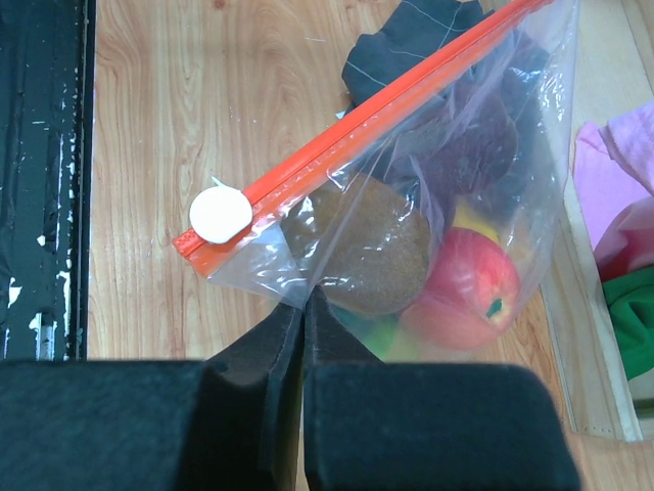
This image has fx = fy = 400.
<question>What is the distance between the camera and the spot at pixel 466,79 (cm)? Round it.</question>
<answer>Estimated at 16 centimetres.</answer>
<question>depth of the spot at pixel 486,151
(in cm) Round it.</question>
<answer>I'd say 20 centimetres.</answer>
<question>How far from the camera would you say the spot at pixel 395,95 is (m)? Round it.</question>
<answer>Estimated at 0.13 metres.</answer>
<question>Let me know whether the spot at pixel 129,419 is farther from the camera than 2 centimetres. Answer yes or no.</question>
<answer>yes</answer>
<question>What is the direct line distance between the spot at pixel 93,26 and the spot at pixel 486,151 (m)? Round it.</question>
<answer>0.38 metres</answer>
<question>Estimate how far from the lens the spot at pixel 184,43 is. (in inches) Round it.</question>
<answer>The depth is 15 inches.</answer>
